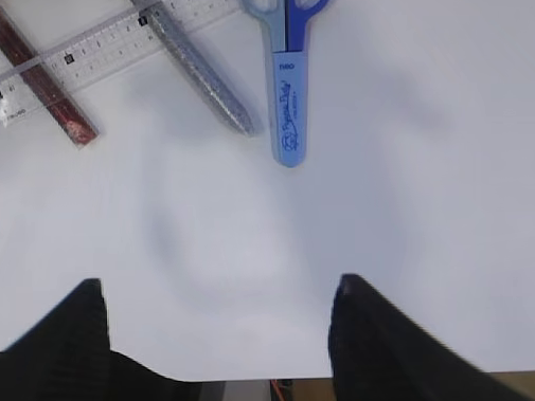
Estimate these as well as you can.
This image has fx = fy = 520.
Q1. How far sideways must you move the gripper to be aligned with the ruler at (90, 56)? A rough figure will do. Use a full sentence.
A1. The lateral shift required before the jaws line up with the ruler at (90, 56) is 7 cm left.

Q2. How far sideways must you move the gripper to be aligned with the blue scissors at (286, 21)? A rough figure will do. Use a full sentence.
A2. The lateral shift required before the jaws line up with the blue scissors at (286, 21) is 5 cm right.

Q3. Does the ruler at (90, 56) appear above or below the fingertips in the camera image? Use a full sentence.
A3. The ruler at (90, 56) appears above the fingertips in the camera image.

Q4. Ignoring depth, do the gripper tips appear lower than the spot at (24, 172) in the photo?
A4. Yes.

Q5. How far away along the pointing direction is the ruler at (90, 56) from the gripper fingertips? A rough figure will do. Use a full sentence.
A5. To be level with the ruler at (90, 56), the gripper must still advance 22 cm.

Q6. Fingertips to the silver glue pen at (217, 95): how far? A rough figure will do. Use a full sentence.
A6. The straight-line distance between the gripper tips and the silver glue pen at (217, 95) is 20 cm.

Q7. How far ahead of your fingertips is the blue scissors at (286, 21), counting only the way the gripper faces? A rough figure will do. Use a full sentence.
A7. Along the tool axis, the blue scissors at (286, 21) sits beyond the tool tip by 22 cm.

